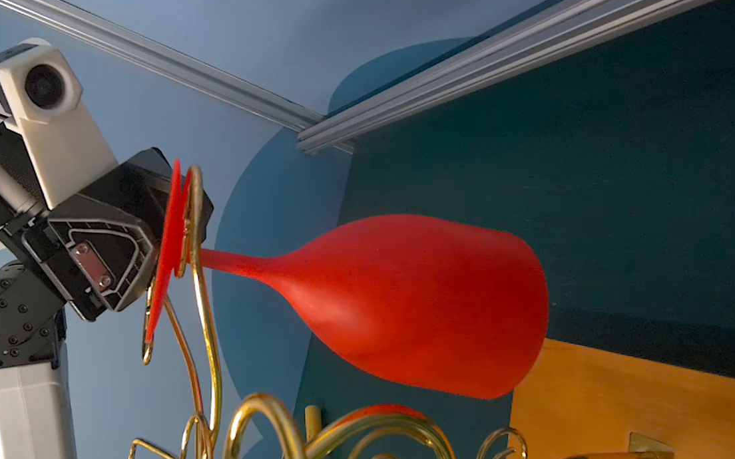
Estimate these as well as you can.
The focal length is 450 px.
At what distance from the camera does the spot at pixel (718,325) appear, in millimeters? 349 mm.
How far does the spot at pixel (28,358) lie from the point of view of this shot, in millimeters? 294 mm.
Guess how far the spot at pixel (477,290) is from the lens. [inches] 8 in.
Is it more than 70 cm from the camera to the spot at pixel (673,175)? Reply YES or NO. NO.
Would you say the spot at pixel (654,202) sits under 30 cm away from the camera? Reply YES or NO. NO.
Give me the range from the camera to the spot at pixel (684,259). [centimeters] 38 cm.
